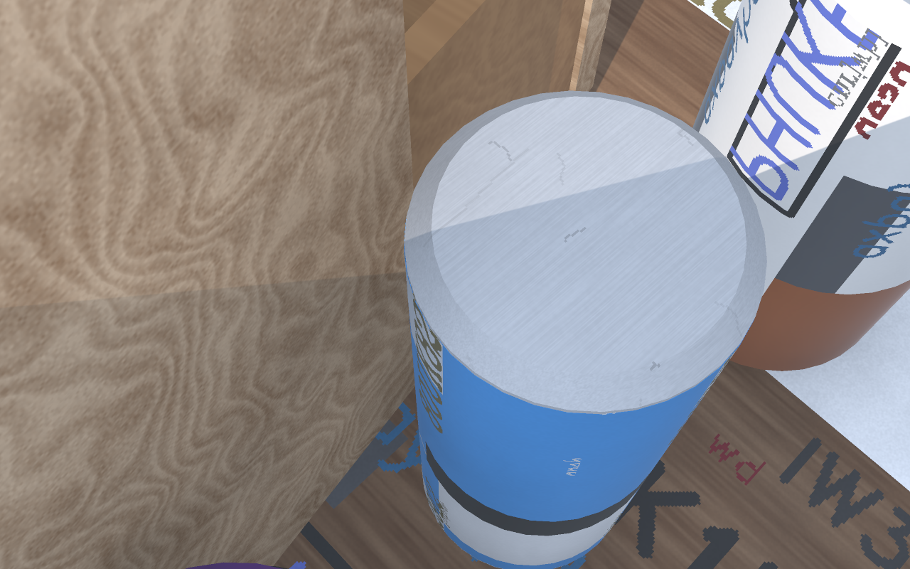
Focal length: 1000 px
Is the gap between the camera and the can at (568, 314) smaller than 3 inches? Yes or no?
No

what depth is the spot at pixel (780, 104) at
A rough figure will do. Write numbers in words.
Seven inches

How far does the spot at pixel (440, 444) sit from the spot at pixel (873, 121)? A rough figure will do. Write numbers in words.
Four inches

